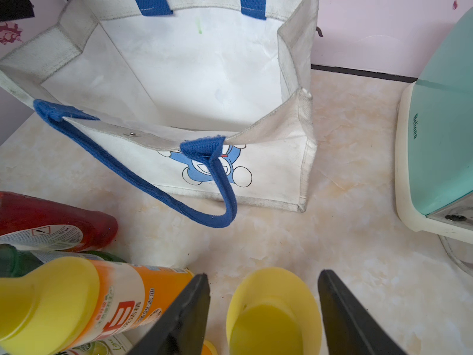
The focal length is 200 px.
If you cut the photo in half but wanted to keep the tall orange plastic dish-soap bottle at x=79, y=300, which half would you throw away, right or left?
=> right
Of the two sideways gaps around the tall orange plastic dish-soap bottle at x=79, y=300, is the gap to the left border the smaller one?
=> yes
